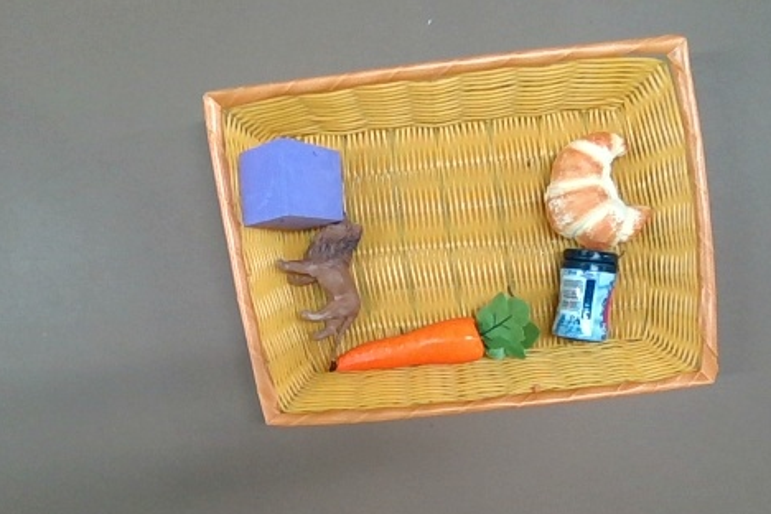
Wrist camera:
Is a right pan the correct fix for the toy carrot at column 504, row 331 being off-centre?
Answer: yes
If you reflected this image in a mirror held along its bottom edge, would the reflection show the orange carrot at column 453, row 340 to the right or left of the purple cube at column 289, row 177?
Answer: right
Imagine looking back at the camera from the far side of the scene. Would the purple cube at column 289, row 177 be on your right or left compared to the orange carrot at column 453, row 340?
Answer: right
